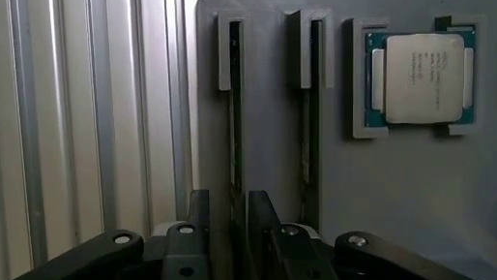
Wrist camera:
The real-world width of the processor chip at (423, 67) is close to 3.8 cm.
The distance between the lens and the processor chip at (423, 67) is 17.8 cm.
